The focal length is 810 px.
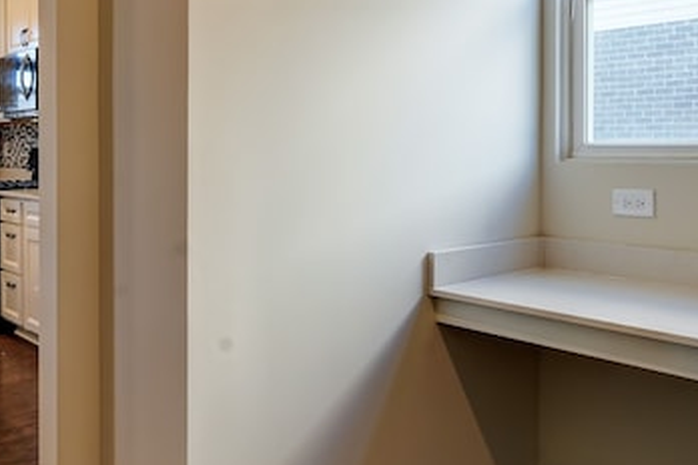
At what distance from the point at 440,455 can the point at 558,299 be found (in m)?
0.58

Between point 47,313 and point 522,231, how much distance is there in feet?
4.88

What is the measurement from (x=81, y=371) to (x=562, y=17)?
72.9 inches

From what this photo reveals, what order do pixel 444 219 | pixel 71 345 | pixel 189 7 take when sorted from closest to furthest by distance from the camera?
pixel 189 7 → pixel 71 345 → pixel 444 219

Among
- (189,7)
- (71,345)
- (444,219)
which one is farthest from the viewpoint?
(444,219)

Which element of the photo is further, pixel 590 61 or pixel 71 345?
pixel 590 61

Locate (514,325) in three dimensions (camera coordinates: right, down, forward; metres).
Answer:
(0.43, 0.25, 2.13)

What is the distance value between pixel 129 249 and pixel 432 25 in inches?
40.2

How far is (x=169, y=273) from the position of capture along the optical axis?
5.69ft

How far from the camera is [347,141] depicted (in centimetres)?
201

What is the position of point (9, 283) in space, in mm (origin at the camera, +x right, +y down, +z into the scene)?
(-2175, 328, 5107)

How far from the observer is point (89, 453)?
2011mm

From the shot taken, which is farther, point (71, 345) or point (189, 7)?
point (71, 345)

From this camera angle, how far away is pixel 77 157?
1.95 metres

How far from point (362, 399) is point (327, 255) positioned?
1.32 feet

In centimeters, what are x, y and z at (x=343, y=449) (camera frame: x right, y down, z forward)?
(-1, 56, 203)

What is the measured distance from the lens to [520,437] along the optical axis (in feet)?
8.80

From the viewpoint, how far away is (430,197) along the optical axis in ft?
7.44

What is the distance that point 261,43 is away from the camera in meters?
1.80

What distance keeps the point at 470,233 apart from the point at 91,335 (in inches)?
44.2

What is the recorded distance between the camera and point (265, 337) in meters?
1.83

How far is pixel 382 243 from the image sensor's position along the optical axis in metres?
2.11
